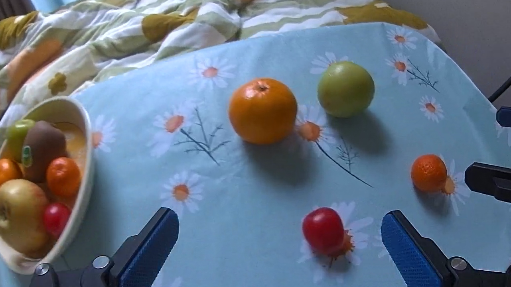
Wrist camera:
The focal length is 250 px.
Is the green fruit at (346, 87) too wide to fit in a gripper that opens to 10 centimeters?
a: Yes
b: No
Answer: b: No
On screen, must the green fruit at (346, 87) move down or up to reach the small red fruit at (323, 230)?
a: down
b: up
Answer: a: down
